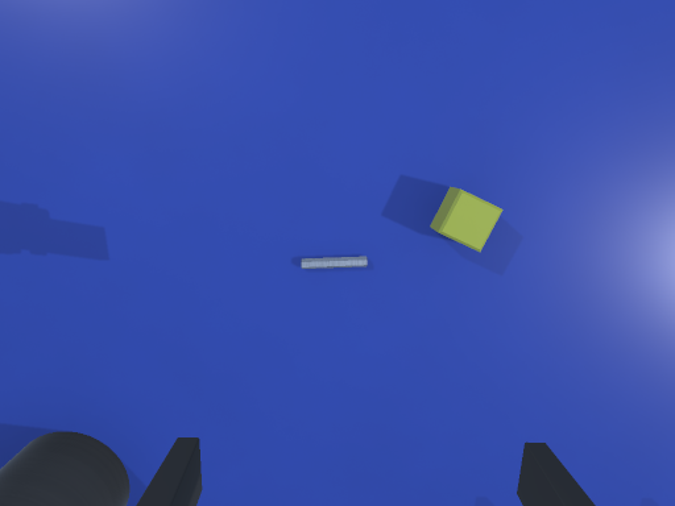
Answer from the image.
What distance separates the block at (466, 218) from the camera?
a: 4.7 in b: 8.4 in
b
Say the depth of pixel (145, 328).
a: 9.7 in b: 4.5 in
a
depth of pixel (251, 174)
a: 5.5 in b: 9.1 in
b
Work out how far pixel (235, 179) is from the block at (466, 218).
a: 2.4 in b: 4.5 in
b
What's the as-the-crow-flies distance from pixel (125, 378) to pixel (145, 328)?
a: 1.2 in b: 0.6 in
a
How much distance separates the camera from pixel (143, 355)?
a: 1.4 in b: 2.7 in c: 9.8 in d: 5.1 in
c
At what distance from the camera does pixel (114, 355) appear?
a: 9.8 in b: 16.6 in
a
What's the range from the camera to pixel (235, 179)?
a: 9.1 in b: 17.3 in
a
